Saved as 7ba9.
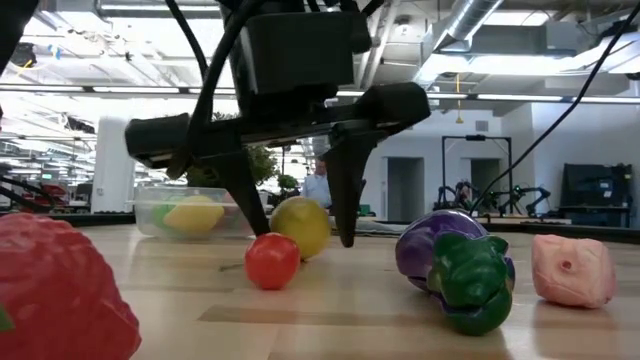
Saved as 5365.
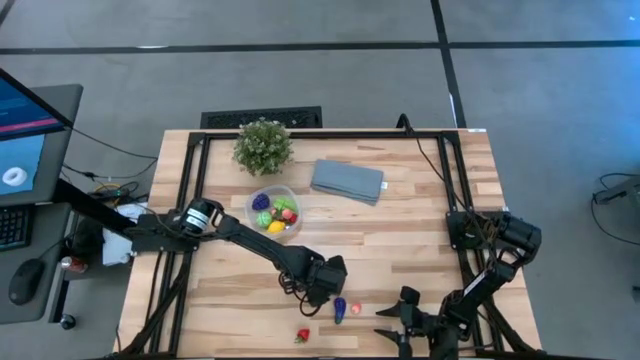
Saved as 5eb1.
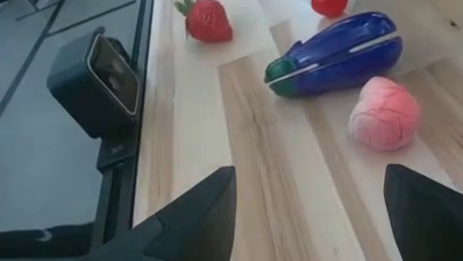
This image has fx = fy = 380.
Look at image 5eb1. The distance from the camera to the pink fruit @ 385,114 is 15.6 centimeters.
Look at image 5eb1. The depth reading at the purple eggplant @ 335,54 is 19.1 centimeters.
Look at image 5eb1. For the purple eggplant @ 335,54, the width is 3.3 centimeters.
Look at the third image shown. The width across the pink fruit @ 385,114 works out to 2.7 centimeters.
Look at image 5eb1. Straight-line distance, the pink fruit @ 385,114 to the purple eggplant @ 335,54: 4.9 centimeters.
